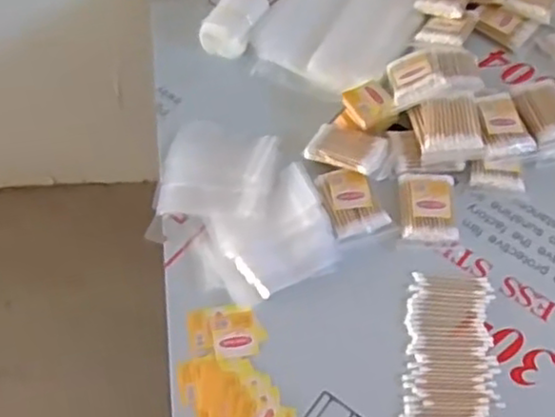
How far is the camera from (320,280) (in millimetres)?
648

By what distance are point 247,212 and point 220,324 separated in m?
0.113

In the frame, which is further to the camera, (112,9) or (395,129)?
(112,9)

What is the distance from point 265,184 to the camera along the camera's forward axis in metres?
0.688

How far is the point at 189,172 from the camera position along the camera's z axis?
70.2 centimetres

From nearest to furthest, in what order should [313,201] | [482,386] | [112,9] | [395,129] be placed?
[482,386] → [313,201] → [395,129] → [112,9]

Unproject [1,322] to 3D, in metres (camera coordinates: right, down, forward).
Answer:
(-0.433, 0.179, 1.092)

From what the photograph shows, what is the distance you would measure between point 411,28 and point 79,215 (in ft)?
2.102

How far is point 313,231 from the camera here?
0.652 m

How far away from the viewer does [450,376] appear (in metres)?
0.604

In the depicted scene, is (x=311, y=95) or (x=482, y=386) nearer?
(x=482, y=386)

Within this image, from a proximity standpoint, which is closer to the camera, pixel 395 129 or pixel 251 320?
pixel 251 320

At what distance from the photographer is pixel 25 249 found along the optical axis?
3.749 feet

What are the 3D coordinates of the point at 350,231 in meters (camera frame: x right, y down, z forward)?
(0.071, 0.023, 0.665)

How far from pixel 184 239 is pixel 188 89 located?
19.4cm

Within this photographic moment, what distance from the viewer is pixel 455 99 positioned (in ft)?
2.344

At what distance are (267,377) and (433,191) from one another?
24.7 cm

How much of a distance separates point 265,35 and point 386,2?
6.38 inches

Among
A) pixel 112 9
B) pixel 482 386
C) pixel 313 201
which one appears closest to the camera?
pixel 482 386

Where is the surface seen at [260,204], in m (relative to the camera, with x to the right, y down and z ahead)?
(-0.016, -0.004, 0.676)

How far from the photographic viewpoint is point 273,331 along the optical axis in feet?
2.043

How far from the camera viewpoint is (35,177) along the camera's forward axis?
118.0cm

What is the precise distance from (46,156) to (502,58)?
2.426 feet
